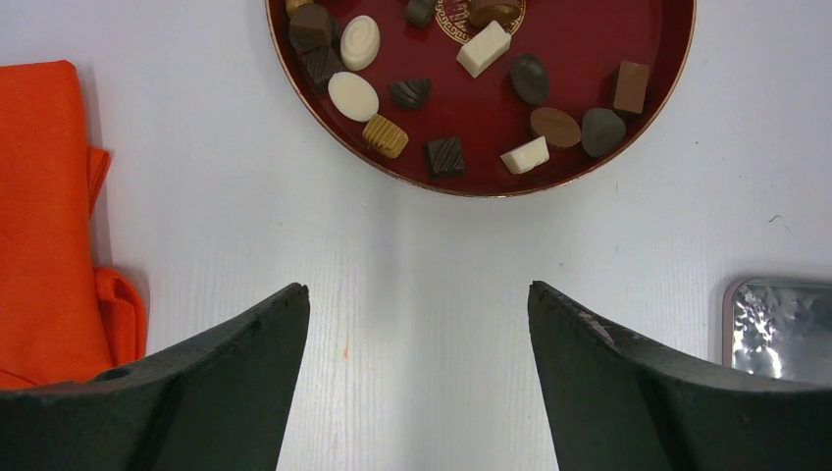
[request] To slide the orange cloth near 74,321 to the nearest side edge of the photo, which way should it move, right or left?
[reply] Left.
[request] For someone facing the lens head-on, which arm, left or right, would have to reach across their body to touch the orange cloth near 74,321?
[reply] Left.
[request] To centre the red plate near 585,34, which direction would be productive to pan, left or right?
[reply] Right.
